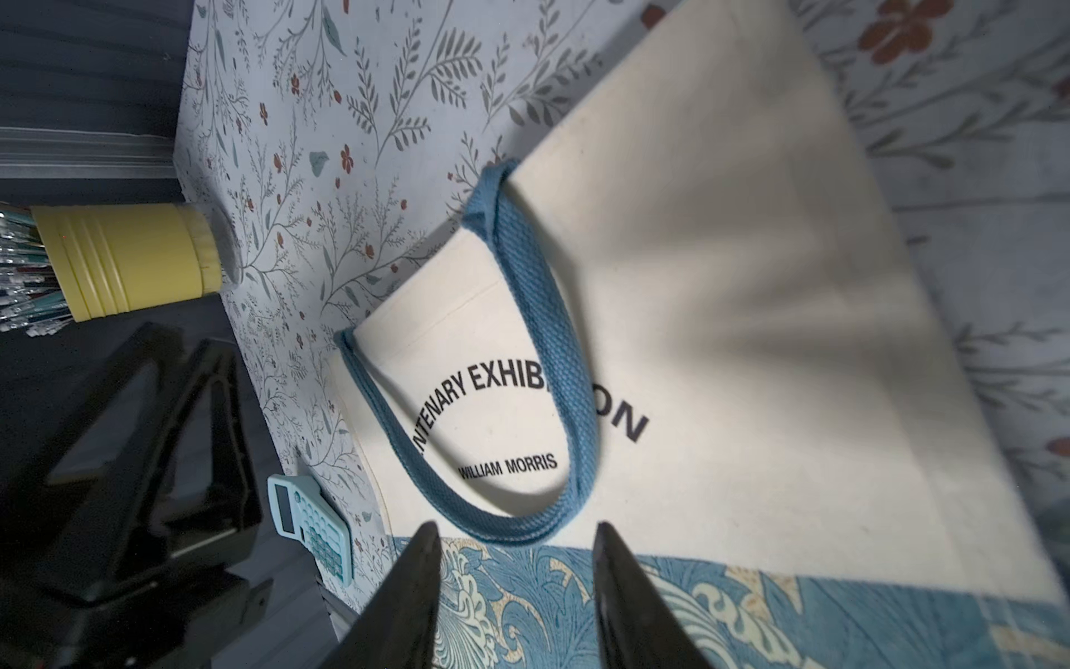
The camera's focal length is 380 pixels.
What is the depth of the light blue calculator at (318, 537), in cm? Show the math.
Actual span: about 16.8 cm
Endpoints: (274, 474), (349, 582)
Span in the image = sqrt((349 - 274)^2 + (582 - 474)^2) = 131 px
Depth = focal length * actual span / span in the image = 380 * 16.8 / 131 = 48.7 cm
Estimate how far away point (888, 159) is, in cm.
9.6
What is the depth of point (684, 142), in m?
0.12
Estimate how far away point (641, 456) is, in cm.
15.4
